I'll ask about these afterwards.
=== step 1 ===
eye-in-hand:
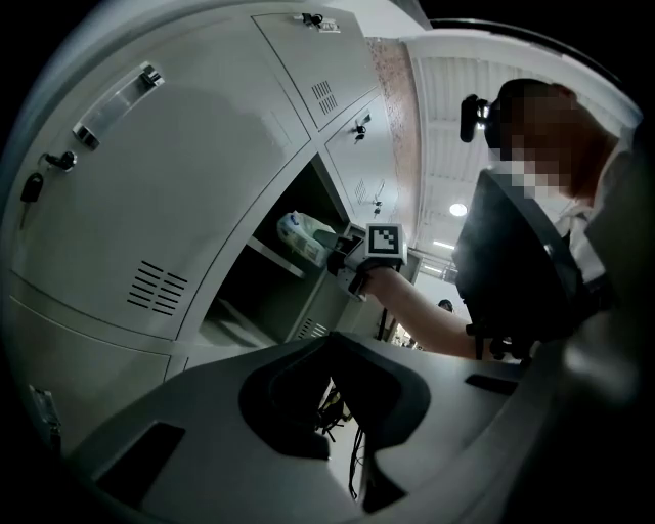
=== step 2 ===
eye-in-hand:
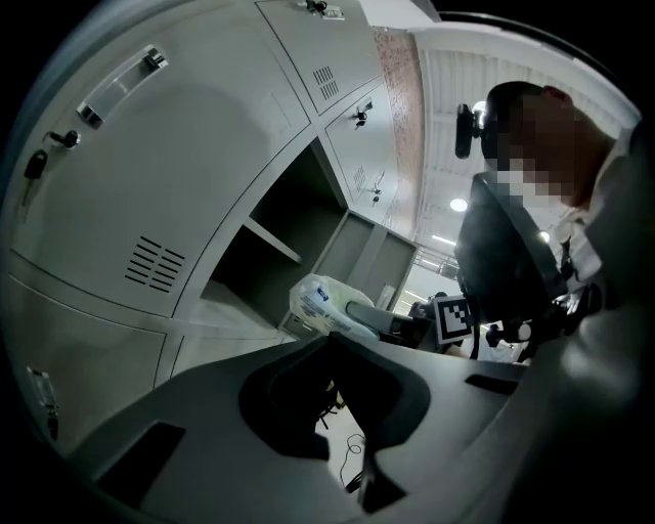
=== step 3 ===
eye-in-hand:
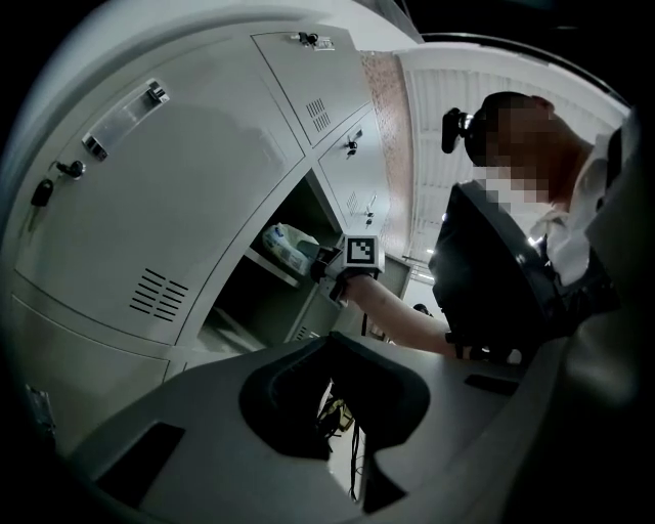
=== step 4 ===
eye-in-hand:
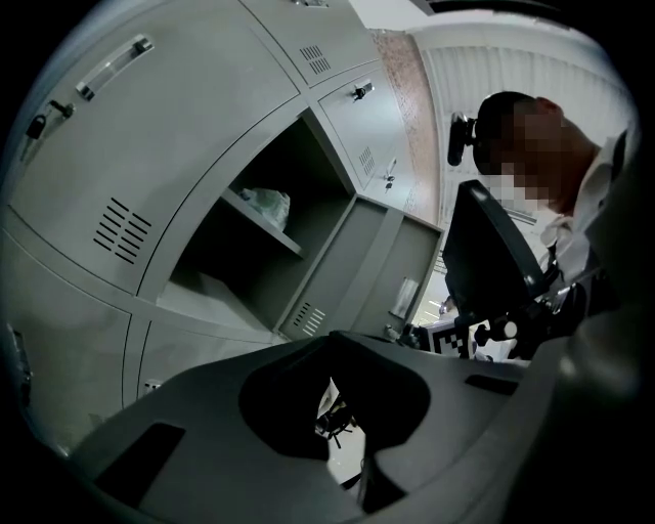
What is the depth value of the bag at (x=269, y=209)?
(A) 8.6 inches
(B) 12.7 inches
(B) 12.7 inches
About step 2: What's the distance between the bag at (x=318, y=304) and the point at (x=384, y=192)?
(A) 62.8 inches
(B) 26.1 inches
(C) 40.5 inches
(B) 26.1 inches
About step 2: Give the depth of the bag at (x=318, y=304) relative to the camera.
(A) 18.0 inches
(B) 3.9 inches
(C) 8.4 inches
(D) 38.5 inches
(C) 8.4 inches
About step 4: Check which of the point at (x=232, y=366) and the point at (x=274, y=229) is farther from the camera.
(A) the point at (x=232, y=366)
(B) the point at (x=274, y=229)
(B) the point at (x=274, y=229)
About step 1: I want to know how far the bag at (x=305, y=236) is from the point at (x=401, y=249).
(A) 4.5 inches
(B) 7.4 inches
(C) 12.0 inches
(B) 7.4 inches
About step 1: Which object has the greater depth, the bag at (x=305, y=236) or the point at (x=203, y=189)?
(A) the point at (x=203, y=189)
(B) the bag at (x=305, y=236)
(B) the bag at (x=305, y=236)
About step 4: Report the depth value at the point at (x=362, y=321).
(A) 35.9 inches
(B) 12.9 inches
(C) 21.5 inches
(B) 12.9 inches
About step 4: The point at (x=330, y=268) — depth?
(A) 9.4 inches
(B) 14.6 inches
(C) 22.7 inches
(B) 14.6 inches
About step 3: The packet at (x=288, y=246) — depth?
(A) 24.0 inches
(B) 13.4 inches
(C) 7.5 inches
(B) 13.4 inches
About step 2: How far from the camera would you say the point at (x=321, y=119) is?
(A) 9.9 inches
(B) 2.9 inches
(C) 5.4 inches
(A) 9.9 inches
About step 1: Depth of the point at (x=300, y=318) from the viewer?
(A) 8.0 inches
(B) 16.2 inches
(B) 16.2 inches
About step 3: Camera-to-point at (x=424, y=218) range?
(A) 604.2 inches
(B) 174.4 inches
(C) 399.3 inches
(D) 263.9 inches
(B) 174.4 inches
